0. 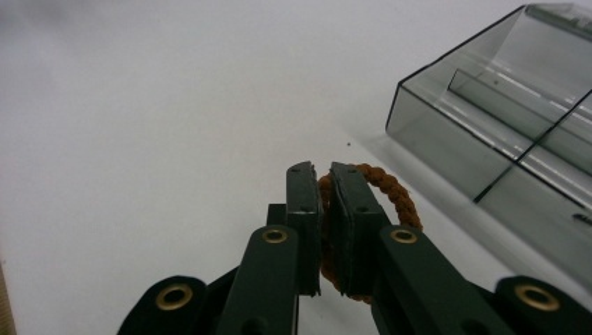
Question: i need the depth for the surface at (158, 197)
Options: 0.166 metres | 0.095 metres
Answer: 0.166 metres

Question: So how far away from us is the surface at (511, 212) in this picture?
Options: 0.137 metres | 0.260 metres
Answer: 0.137 metres

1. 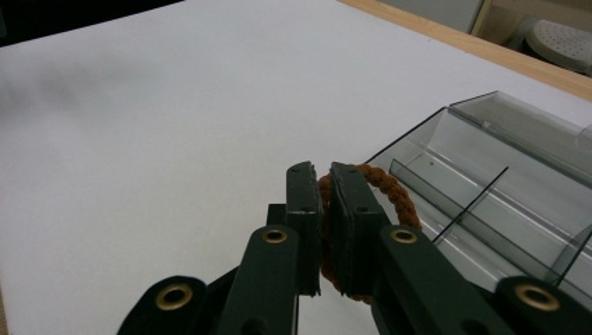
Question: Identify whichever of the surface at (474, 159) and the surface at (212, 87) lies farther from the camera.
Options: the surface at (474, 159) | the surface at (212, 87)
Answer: the surface at (212, 87)

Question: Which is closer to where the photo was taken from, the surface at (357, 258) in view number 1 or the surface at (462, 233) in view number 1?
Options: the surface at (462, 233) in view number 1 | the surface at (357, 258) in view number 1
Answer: the surface at (357, 258) in view number 1

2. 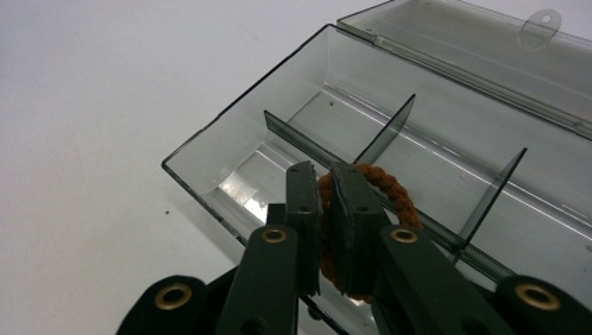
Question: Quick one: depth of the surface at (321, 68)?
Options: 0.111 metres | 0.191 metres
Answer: 0.191 metres

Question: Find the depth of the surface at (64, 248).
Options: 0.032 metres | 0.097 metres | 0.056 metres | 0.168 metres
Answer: 0.168 metres

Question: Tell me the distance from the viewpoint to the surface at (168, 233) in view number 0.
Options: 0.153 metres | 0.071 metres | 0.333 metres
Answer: 0.153 metres

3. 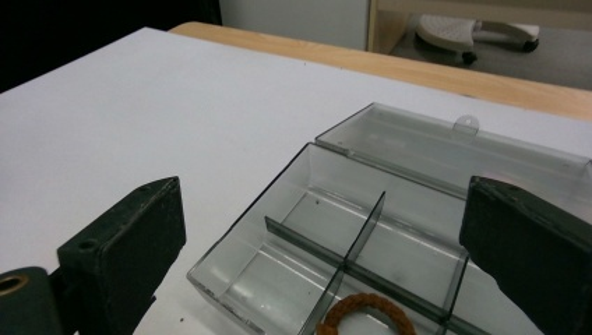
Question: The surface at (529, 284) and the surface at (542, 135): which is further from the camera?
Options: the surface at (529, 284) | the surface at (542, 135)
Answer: the surface at (542, 135)

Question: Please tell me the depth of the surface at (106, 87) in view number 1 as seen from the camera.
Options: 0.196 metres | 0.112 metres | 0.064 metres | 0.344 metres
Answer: 0.344 metres

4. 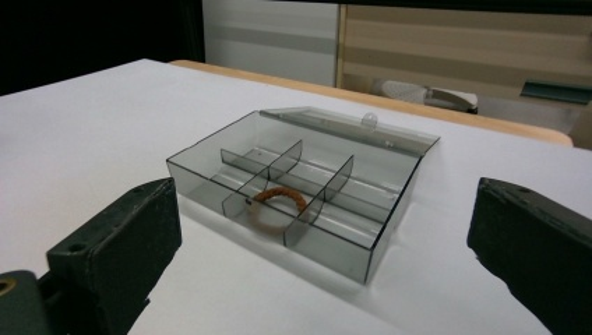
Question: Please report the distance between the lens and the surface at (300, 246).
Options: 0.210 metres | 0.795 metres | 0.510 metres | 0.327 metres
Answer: 0.210 metres

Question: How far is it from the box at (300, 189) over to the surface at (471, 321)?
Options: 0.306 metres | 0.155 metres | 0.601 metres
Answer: 0.155 metres

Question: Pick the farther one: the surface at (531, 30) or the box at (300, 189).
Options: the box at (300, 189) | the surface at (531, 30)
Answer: the surface at (531, 30)

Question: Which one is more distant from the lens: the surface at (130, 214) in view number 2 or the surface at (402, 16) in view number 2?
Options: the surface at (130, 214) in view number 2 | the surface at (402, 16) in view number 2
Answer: the surface at (402, 16) in view number 2

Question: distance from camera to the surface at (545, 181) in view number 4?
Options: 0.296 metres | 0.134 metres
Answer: 0.296 metres

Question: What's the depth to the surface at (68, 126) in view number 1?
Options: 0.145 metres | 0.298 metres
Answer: 0.298 metres

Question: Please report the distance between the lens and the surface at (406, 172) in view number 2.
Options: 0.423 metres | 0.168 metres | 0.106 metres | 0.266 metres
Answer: 0.168 metres

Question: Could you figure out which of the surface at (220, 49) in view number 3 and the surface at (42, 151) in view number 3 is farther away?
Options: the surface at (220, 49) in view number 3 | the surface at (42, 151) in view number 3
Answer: the surface at (220, 49) in view number 3

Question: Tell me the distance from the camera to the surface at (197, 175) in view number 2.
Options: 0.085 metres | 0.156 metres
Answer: 0.156 metres

